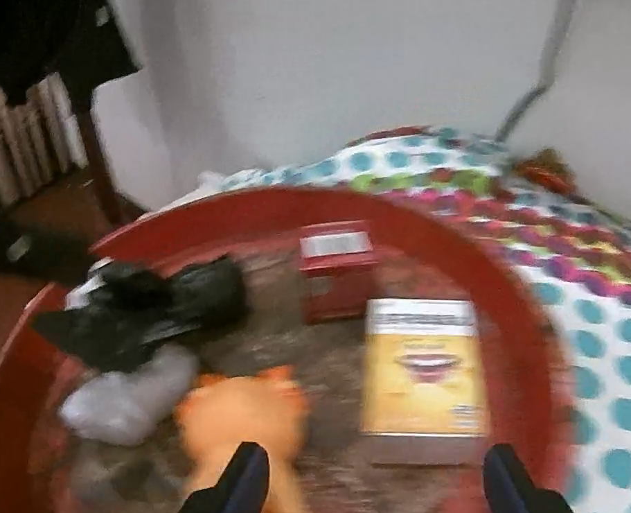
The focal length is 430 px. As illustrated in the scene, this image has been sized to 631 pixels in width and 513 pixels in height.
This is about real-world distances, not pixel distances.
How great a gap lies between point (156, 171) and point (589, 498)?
1.370m

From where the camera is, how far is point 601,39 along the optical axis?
30.6cm

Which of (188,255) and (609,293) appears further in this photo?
(188,255)

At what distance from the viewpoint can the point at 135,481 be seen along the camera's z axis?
181mm

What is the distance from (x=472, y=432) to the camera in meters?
0.158

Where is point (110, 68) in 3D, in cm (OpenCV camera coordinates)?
(-45.0, -42.2, 78.8)

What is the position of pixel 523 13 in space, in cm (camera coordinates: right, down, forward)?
(20.0, -26.6, 35.4)

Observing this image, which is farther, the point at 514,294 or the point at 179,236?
the point at 179,236

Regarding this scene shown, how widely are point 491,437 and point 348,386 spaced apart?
0.081m

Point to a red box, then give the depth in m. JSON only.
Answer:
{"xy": [337, 265], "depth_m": 0.236}

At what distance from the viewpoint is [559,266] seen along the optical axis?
0.966ft

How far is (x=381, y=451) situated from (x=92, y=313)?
0.154m

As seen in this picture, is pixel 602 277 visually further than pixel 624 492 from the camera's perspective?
Yes

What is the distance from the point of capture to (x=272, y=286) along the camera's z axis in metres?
0.295

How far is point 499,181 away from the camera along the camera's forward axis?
386 mm

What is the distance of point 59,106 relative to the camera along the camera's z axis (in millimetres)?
2089

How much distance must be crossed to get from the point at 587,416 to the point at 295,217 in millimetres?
254

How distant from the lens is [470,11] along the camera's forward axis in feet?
1.305

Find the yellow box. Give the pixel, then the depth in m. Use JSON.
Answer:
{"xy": [424, 383], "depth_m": 0.182}
